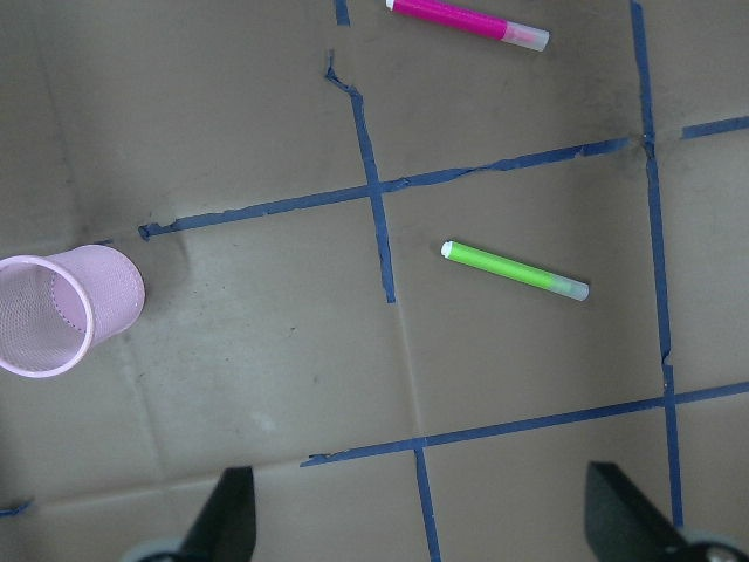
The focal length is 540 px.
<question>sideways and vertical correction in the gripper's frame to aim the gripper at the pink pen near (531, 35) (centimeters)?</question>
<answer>The gripper should go 11.2 cm right and 23.0 cm up.</answer>
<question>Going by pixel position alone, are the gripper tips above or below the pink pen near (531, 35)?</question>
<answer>The gripper tips appear below the pink pen near (531, 35) in the picture.</answer>
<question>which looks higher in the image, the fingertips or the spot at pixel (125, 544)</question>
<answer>In the image, the fingertips appear higher than the spot at pixel (125, 544).</answer>
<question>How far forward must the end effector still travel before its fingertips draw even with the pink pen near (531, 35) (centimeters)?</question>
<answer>Still 29.7 cm.</answer>
